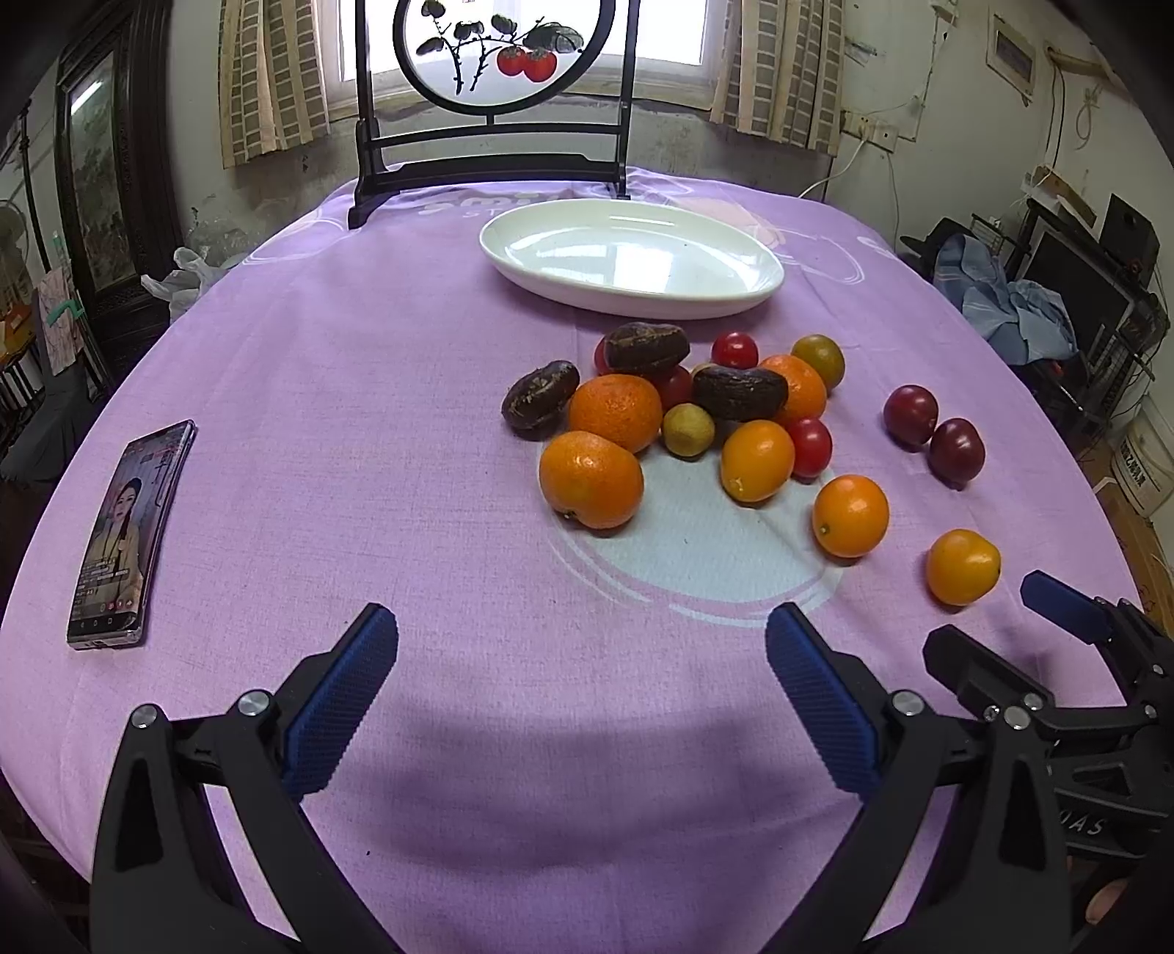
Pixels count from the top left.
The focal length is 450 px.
(1) The white plate seen at (x=633, y=260) stays put; if you carried the dark stand seen at (x=381, y=183) there, would you move it right or left across the image?
Solution: Right.
(2) Which horizontal direction in the frame leads the fruit seen at (x=588, y=478) to the dark stand seen at (x=381, y=183)?
Solution: Left.
(3) to bring the fruit seen at (x=588, y=478) to the dark stand seen at (x=381, y=183), closer to camera or farther from camera?
Solution: Farther.
